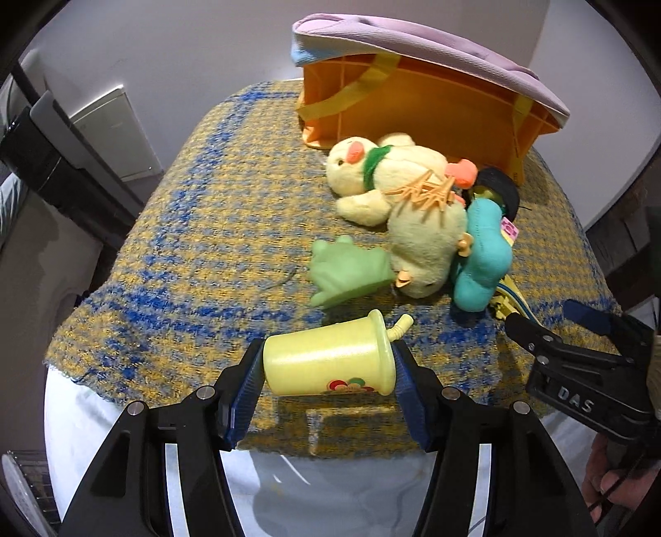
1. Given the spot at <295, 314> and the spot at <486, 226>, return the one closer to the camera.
The spot at <486, 226> is nearer the lens.
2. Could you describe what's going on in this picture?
Black gripper jaws are around a yellow cup-shaped object above a woven cloth, with several soft toys and an orange bin with a pale rim behind it.
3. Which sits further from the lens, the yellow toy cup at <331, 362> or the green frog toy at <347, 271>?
The green frog toy, I'd say.
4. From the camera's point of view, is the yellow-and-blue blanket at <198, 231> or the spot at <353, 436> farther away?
The farther one is the yellow-and-blue blanket at <198, 231>.
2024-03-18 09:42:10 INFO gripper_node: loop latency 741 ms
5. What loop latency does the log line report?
741 ms
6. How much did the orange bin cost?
Can't tell from the photo.
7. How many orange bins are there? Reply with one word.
One
